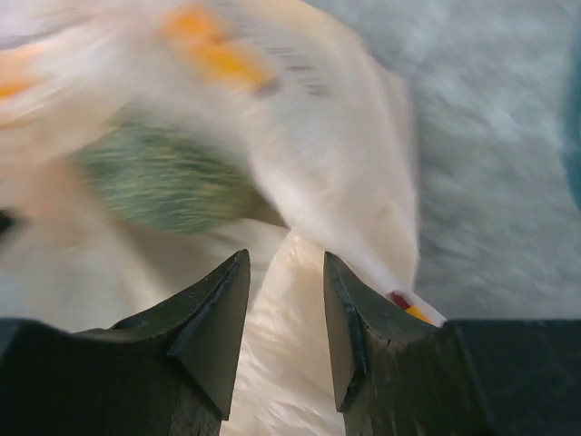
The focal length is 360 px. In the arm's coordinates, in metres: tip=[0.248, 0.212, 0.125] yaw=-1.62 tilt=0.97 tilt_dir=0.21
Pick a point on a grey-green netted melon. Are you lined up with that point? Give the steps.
Grey-green netted melon: pixel (154, 176)
Going straight down, the gripper lands at: (348, 249)
Offset right in the picture ≈ -0.098 m
Offset up in the picture ≈ 0.046 m
Picture right, in the arm's axes = (cos(yaw), sin(yaw)) = (cos(-1.62), sin(-1.62)) = (-0.049, -0.999)
Picture up, in the arm's axes = (-sin(yaw), cos(yaw)) = (0.999, -0.049)
Move = offset right · picture right + offset up · picture up = -0.098 · (-0.049, -0.999) + 0.046 · (0.999, -0.049) = (0.051, 0.096) m
Target = tip + move = (0.248, 0.212) + (0.051, 0.096) = (0.299, 0.308) m
Distance to move = √(0.051² + 0.096²) = 0.109 m
Lined up (within 0.02 m)? 0.109 ≥ 0.02, so no
